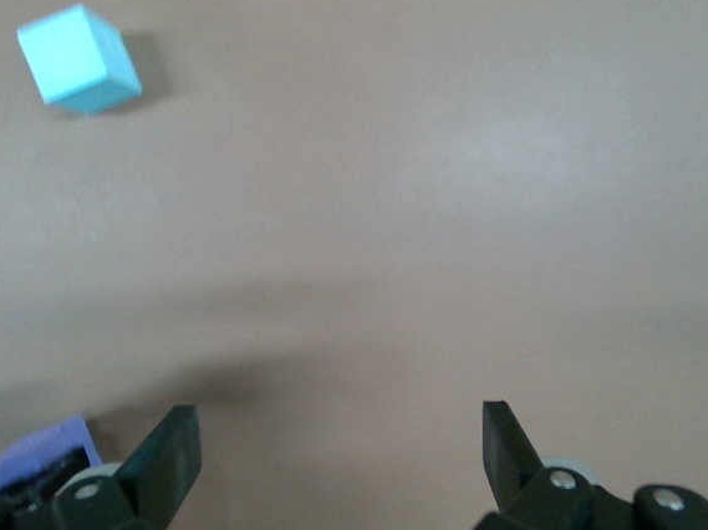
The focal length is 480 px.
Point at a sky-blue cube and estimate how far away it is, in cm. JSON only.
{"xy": [75, 51], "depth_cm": 39.0}
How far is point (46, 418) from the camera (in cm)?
46.6
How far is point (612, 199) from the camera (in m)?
0.448
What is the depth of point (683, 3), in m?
0.439
